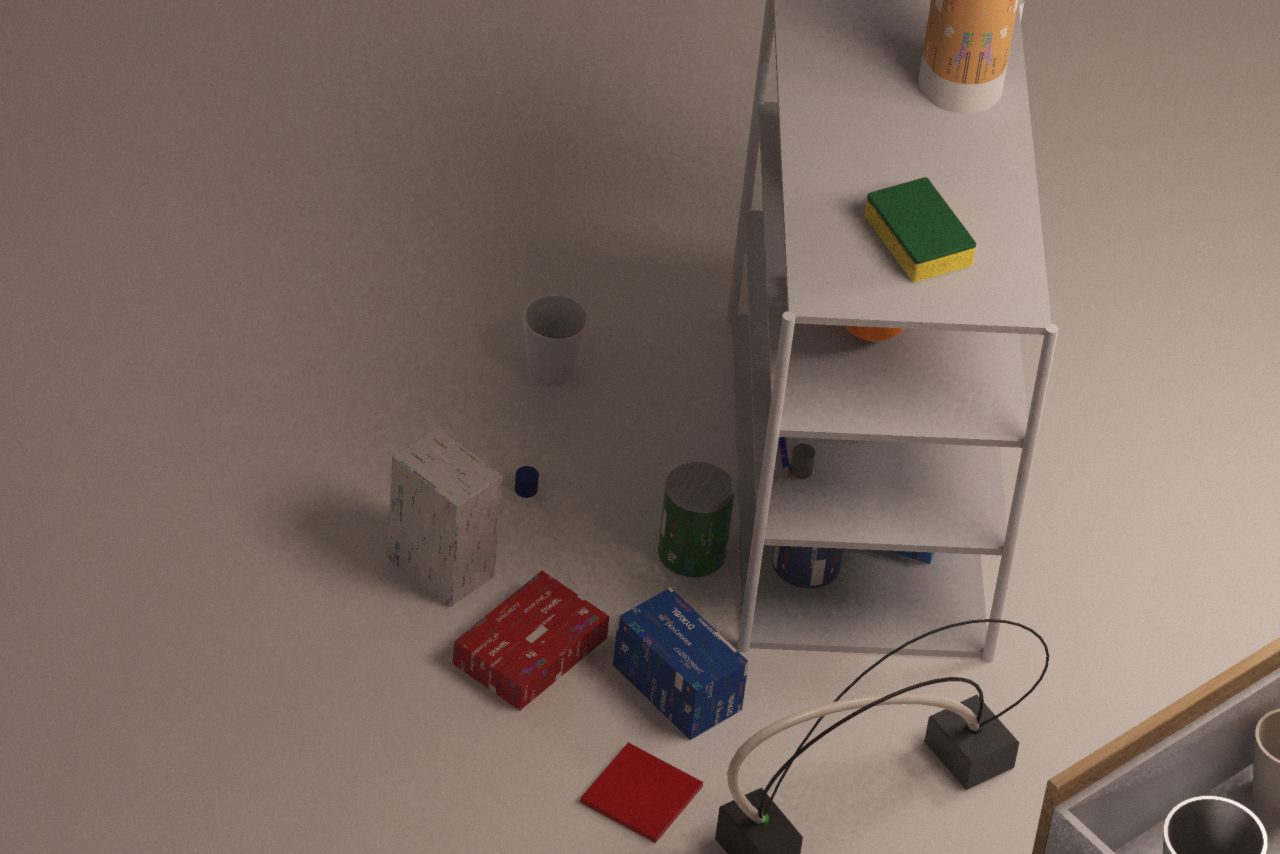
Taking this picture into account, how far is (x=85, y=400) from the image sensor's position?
5.20 meters

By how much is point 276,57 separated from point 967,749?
1.31 m

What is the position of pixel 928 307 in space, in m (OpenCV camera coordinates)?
(0.286, -0.118, 4.696)

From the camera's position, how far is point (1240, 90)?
5714mm

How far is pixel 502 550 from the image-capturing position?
16.718ft

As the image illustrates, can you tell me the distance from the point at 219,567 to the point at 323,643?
0.15m

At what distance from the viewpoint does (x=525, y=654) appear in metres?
4.95

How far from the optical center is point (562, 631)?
195.71 inches

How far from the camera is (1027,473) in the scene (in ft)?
15.84

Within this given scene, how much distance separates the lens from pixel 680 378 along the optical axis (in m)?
5.30

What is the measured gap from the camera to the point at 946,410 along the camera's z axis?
482.5 cm

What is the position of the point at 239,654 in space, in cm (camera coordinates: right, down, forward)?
(-41.9, 23.8, 496.4)

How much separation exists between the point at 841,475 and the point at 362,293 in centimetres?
67.9

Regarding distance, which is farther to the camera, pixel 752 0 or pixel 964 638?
pixel 752 0

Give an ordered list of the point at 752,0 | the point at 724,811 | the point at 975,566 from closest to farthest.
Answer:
the point at 724,811, the point at 975,566, the point at 752,0

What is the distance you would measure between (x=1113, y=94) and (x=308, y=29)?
96.8 cm

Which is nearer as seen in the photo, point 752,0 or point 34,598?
point 34,598
